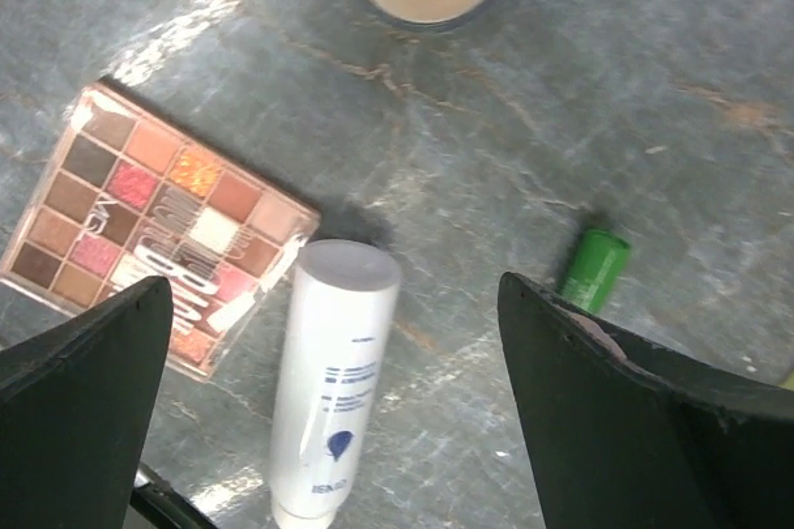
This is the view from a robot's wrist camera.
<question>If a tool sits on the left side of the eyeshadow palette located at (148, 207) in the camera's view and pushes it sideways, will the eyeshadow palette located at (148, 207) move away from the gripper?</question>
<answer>no</answer>
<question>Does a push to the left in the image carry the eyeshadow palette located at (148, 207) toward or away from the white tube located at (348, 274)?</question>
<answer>away from</answer>
